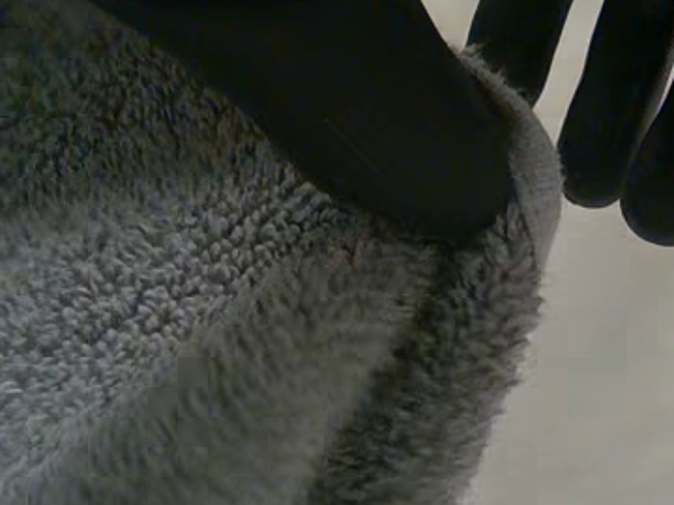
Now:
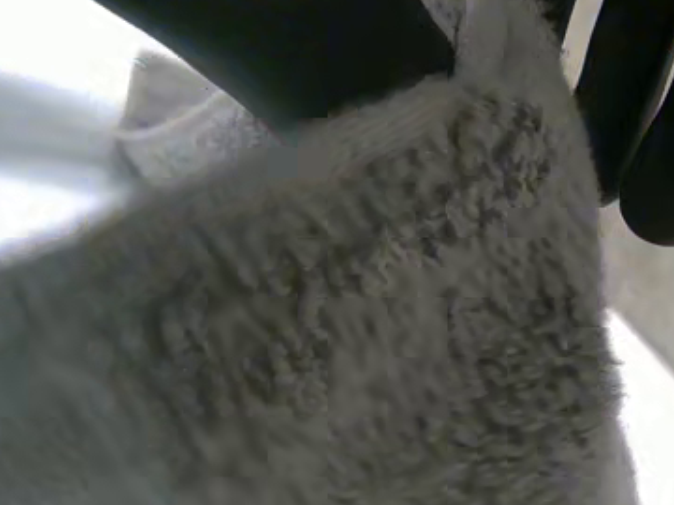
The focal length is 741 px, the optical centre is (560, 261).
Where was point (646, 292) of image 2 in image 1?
out of view
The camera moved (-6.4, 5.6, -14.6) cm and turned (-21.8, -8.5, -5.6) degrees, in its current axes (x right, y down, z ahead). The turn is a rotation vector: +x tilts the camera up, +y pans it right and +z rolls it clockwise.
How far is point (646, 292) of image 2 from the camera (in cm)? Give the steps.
Match in image 1: out of view, so can't triangulate
Depth by eye ≈ 72.7 cm
